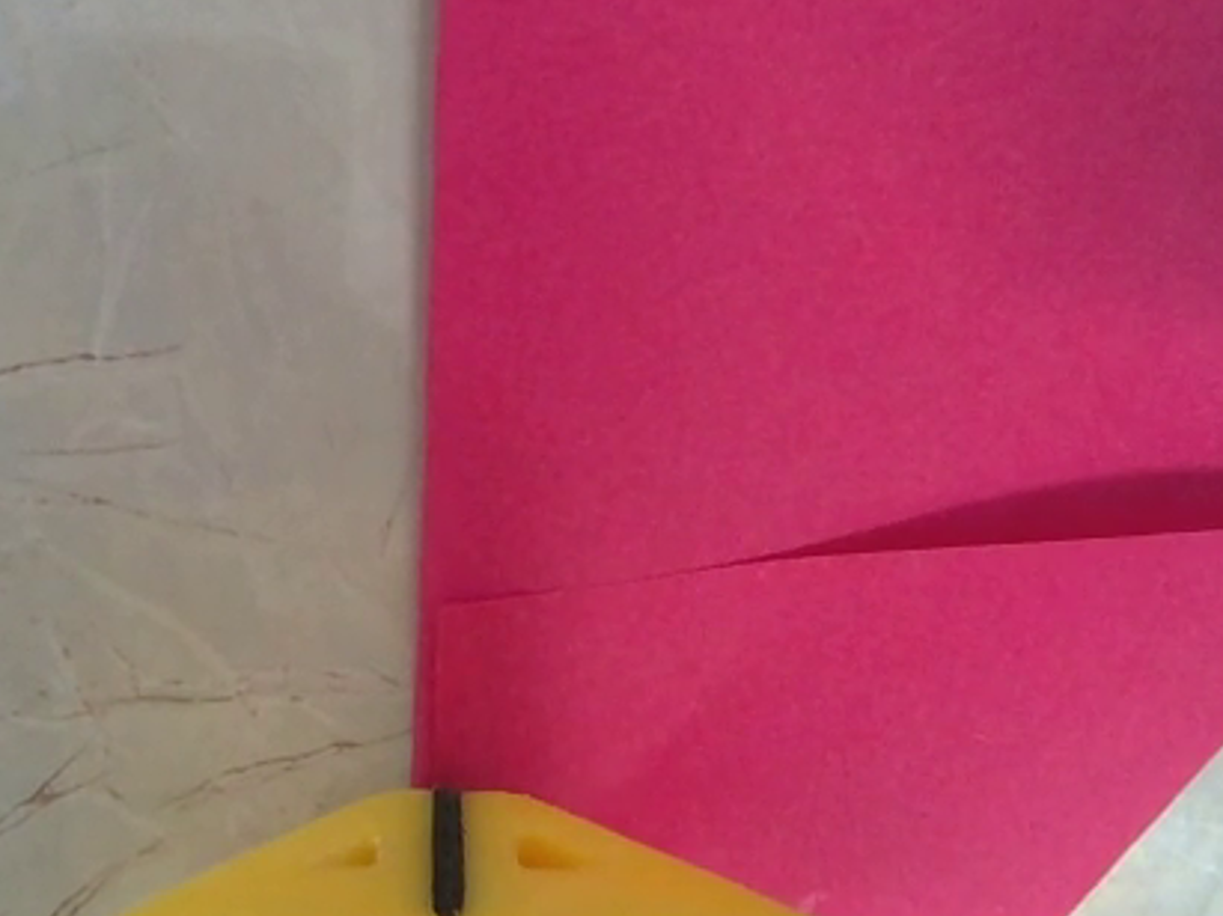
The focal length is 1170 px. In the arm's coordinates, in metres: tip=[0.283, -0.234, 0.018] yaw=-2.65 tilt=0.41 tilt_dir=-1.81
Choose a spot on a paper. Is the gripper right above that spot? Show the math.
Paper: pixel (923, 72)
Going straight down, the gripper lands at: (444, 846)
Error right in the picture ~ 0.039 m
Error up in the picture ~ 0.062 m
Picture right, in the arm's axes = (cos(yaw), sin(yaw)) = (cos(-2.65), sin(-2.65)) = (-0.882, -0.472)
Picture up, in the arm's axes = (-sin(yaw), cos(yaw)) = (0.472, -0.882)
Move = error right * picture right + error up * picture up = 0.039 * (-0.882, -0.472) + 0.062 * (0.472, -0.882) = (-0.005, -0.073) m
Goal = tip + move = (0.283, -0.234) + (-0.005, -0.073) = (0.278, -0.307) m
Distance to move = sqrt((-0.005)**2 + (-0.073)**2) = 0.073 m
Lined up (within 0.02 m)? 0.073 >= 0.02, so no
